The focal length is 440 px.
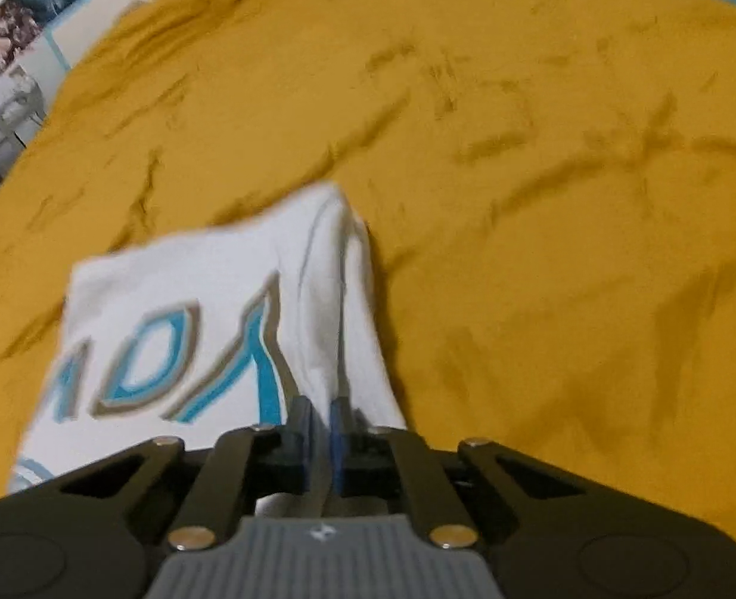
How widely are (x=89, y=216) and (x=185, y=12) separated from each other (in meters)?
1.076

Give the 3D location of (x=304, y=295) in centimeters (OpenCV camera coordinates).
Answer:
(-2.6, -0.2, 18.2)

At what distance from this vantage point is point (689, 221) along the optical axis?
19.0 cm

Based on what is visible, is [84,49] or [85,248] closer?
[85,248]

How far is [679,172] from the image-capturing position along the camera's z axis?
0.213 meters

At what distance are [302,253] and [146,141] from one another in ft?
1.963

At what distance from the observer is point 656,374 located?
15.1 centimetres

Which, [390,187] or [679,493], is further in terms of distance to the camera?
[390,187]

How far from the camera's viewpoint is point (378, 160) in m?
0.335

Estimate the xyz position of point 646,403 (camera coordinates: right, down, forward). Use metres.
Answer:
(0.109, 0.039, 0.146)

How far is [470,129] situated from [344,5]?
64.0cm

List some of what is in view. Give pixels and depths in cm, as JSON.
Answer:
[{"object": "shirt", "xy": [211, 332], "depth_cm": 20.2}]

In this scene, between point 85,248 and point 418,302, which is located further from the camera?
point 85,248

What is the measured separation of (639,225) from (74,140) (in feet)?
4.210

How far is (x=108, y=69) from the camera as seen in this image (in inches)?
46.39

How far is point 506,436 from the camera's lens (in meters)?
0.162

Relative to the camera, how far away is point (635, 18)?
0.355m

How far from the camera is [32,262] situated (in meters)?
0.528
